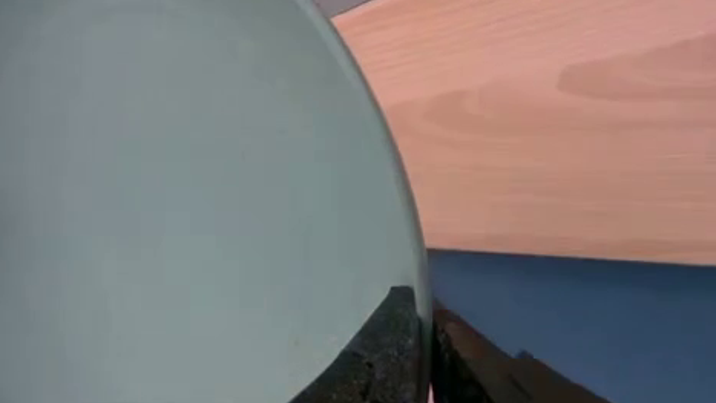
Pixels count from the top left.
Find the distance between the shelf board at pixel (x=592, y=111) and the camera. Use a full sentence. From the lens, the shelf board at pixel (x=592, y=111) is about 26.2 centimetres away.
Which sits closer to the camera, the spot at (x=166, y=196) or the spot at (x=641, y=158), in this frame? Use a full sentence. Of the spot at (x=641, y=158) and the spot at (x=166, y=196), the one nearer the lens is the spot at (x=166, y=196).
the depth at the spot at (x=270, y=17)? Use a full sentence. From the viewpoint of this photo, the spot at (x=270, y=17) is 11.5 centimetres away.
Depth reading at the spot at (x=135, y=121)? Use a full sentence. Relative to the camera, the spot at (x=135, y=121) sits at a depth of 14.4 centimetres.
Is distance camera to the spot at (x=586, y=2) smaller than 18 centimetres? No
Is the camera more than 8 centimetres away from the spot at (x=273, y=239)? Yes
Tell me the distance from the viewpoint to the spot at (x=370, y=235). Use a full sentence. The picture puts the spot at (x=370, y=235) at a depth of 11.2 centimetres.
